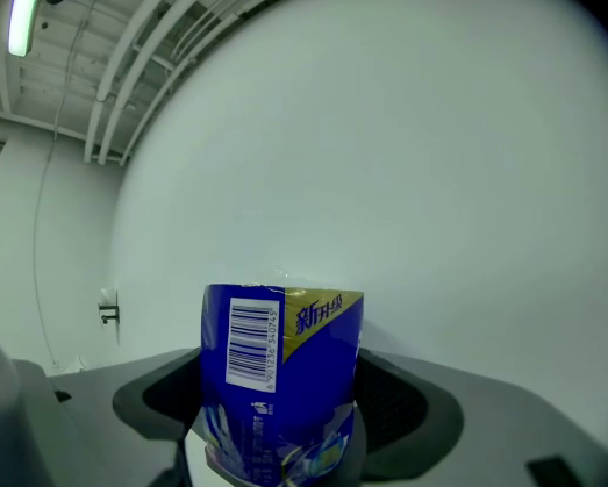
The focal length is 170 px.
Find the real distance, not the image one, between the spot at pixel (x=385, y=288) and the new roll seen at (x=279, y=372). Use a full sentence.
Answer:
The straight-line distance between the spot at pixel (x=385, y=288) and the new roll seen at (x=279, y=372) is 11 cm.
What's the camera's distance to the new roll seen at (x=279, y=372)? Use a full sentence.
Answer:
In camera coordinates, the new roll seen at (x=279, y=372) has a depth of 5 cm.
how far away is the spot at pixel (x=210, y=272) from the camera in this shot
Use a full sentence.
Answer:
The estimated depth of the spot at pixel (x=210, y=272) from the camera is 24 cm.
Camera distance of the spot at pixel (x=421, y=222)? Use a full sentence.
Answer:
Relative to the camera, the spot at pixel (x=421, y=222) sits at a depth of 13 cm.
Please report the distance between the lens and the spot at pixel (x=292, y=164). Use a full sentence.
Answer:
The spot at pixel (x=292, y=164) has a depth from the camera of 21 cm.
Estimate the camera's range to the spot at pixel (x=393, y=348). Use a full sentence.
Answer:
Seen from the camera, the spot at pixel (x=393, y=348) lies at a depth of 12 cm.
